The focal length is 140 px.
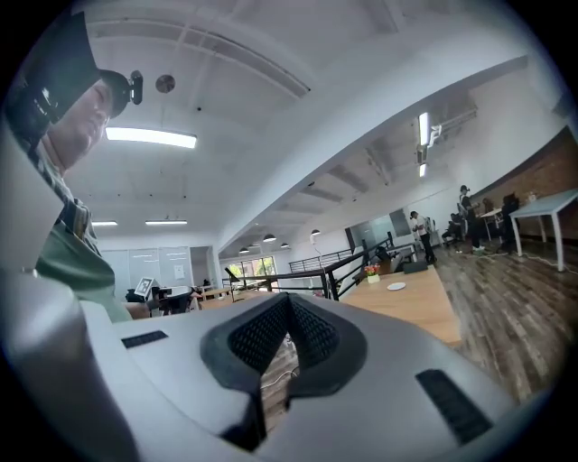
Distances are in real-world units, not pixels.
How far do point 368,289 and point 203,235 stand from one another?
5526mm

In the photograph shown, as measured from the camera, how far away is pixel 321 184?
16.688 ft

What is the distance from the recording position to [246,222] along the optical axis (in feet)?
9.83

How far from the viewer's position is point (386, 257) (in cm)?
227.4

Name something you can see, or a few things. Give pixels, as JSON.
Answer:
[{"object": "white ceiling", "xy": [297, 54]}]

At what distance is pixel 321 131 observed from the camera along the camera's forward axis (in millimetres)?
1457

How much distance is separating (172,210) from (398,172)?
9.00 metres

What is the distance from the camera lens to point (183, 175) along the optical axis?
2936 millimetres

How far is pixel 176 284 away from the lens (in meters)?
3.75

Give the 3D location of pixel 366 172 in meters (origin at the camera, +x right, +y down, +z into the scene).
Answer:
(2.893, -2.099, 4.482)

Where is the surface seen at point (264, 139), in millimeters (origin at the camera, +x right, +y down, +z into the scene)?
(-488, -1796, 2426)

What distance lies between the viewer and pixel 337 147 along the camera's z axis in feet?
4.25

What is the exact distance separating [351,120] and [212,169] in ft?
10.68

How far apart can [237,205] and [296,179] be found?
2.38m

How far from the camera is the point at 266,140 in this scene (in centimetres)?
235.6

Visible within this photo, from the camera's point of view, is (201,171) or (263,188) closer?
(263,188)

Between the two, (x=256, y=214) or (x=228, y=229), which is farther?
(x=228, y=229)

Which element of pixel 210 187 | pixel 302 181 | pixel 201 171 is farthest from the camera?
pixel 210 187
